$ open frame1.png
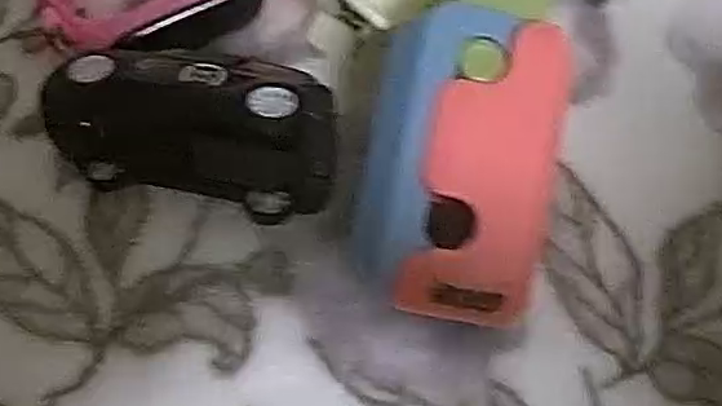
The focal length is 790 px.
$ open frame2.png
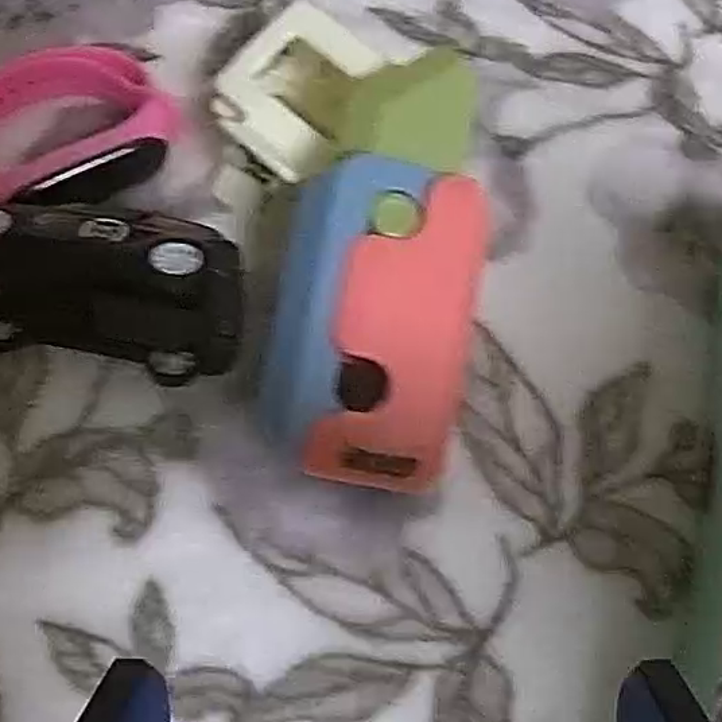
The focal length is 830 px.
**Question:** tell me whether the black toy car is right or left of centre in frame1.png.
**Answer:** left

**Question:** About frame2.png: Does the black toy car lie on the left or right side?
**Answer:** left

